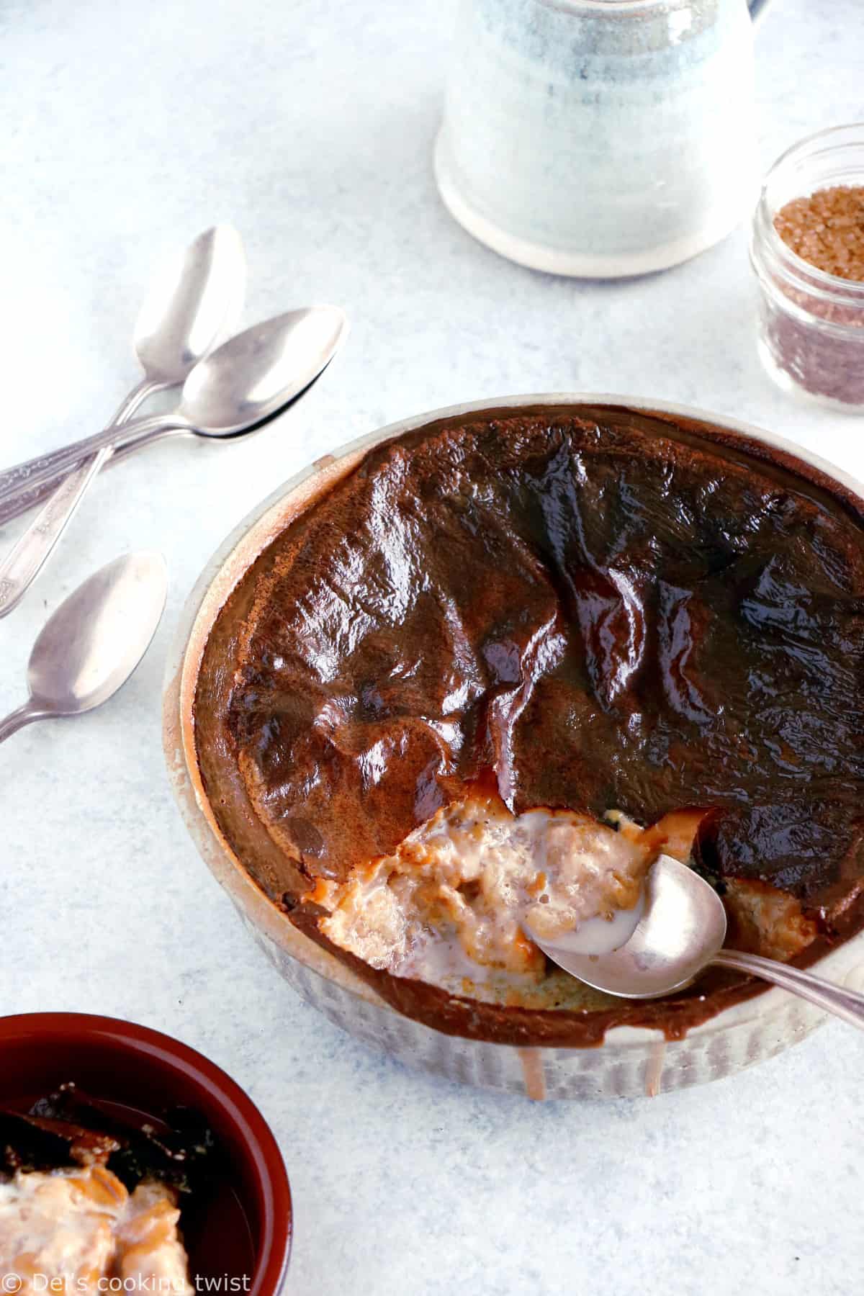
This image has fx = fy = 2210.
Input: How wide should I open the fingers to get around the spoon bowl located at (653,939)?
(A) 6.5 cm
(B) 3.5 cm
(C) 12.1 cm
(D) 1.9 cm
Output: (B) 3.5 cm
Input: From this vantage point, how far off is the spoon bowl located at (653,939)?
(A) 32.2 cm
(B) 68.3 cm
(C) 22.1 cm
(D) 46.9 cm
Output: (B) 68.3 cm
